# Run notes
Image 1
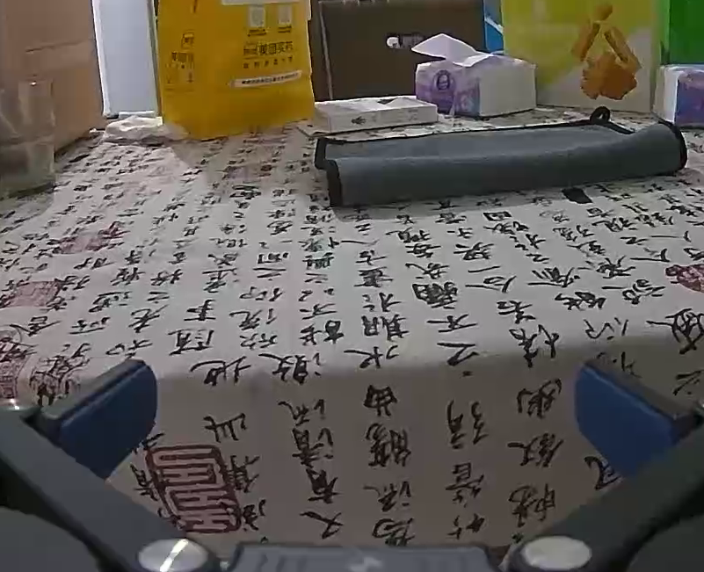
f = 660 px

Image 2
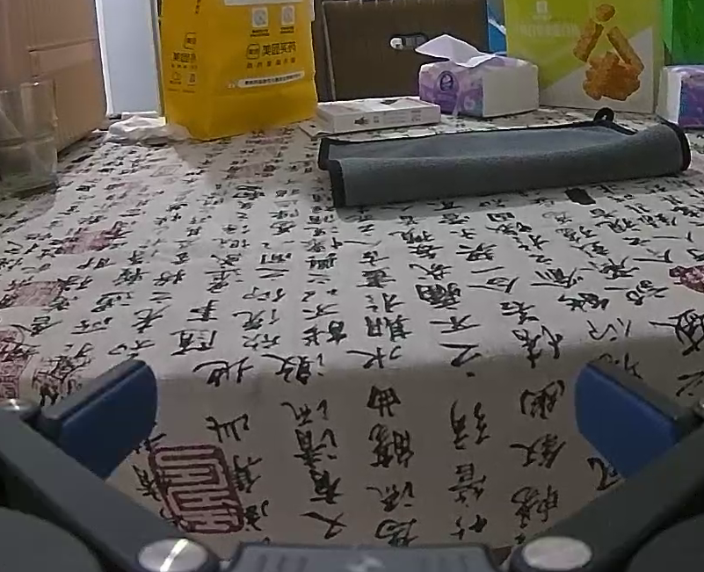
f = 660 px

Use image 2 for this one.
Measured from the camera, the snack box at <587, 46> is 773 millimeters away.
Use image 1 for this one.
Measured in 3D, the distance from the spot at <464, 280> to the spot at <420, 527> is 129 millimeters.
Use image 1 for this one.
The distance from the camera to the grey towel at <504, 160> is 479 millimeters.
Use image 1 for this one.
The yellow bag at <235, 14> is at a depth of 721 millimeters.
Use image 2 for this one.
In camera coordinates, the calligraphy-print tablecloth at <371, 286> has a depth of 347 millimeters.
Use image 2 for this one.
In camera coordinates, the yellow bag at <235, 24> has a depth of 724 millimeters.
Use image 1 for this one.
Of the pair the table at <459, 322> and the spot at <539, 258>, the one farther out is the spot at <539, 258>.
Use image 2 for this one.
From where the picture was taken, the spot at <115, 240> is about 447 millimeters away.
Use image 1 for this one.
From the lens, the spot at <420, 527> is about 300 millimeters away.
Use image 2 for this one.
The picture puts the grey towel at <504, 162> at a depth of 477 millimeters.
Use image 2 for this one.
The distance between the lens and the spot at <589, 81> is 792 millimeters.
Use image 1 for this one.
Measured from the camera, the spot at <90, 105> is 854 millimeters away.
